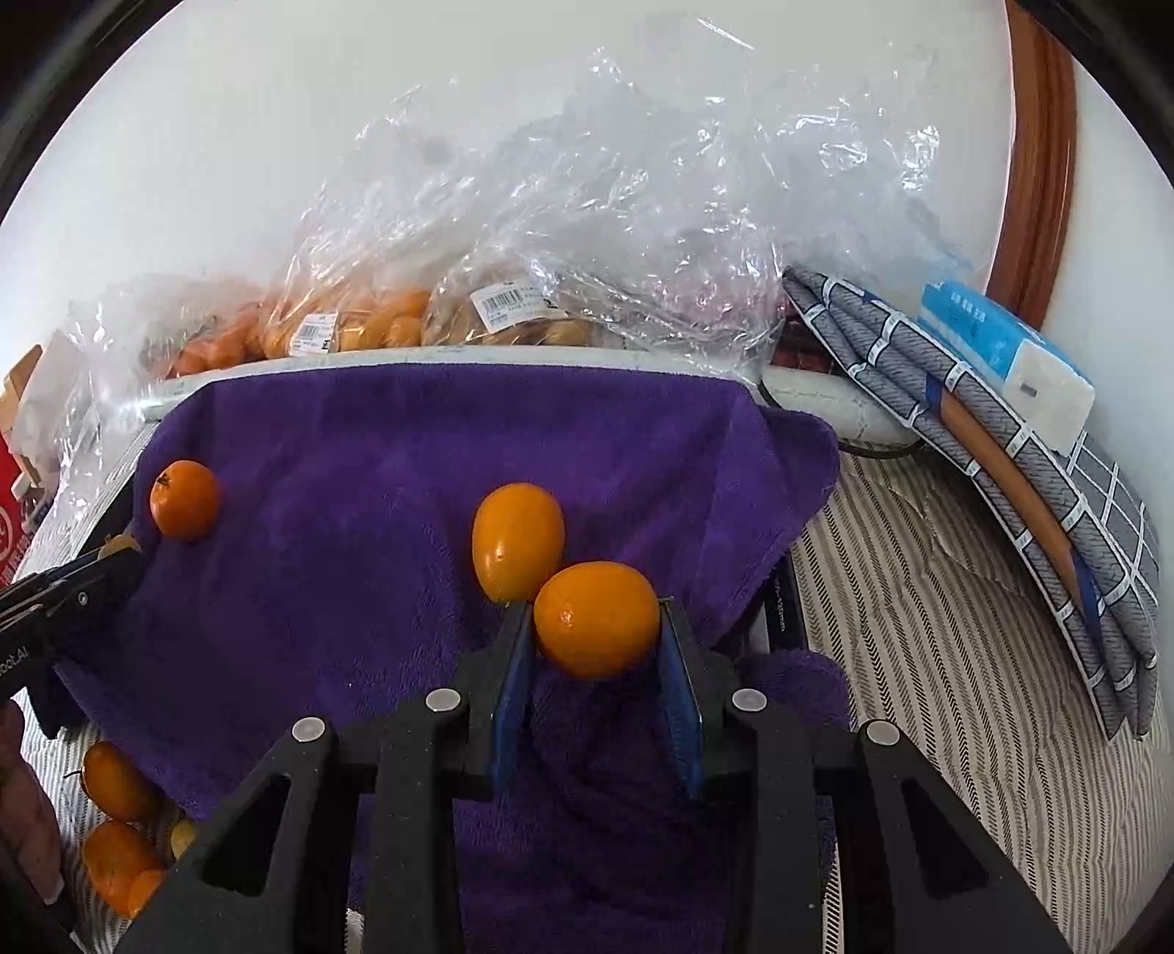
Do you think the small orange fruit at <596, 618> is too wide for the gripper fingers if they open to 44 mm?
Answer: no
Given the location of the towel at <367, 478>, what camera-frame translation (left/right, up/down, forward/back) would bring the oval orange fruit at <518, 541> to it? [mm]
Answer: left 81 mm; up 23 mm; forward 51 mm
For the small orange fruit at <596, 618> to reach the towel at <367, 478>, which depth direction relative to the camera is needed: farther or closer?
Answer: farther
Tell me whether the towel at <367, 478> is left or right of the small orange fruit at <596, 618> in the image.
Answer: left
